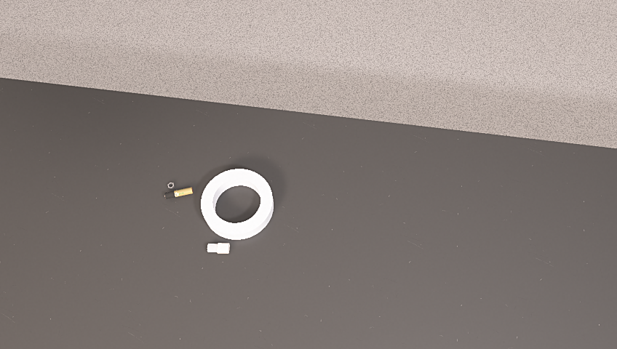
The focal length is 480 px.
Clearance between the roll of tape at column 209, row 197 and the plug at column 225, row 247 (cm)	0.9
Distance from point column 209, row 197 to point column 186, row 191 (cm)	4.7
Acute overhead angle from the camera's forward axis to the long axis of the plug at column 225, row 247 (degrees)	87
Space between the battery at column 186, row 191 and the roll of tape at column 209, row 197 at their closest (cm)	2.3
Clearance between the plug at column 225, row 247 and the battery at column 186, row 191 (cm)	9.4
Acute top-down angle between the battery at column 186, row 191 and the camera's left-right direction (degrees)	13
